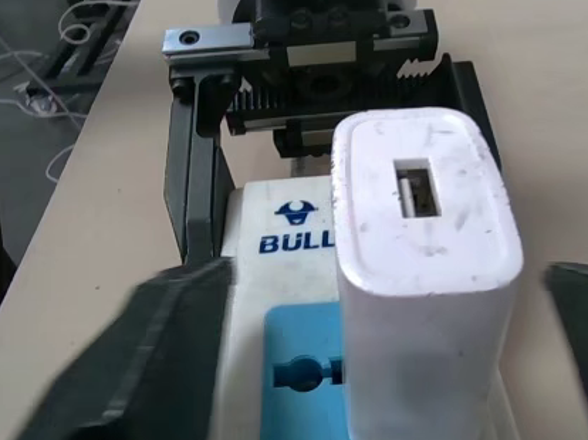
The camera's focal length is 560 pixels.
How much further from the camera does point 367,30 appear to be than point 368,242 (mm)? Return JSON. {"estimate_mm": 69}
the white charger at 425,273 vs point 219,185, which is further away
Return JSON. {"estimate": "point 219,185"}
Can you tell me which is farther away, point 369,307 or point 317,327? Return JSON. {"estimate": "point 317,327"}
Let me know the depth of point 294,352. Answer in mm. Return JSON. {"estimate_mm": 110}
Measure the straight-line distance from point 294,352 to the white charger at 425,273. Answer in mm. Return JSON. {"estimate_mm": 45}
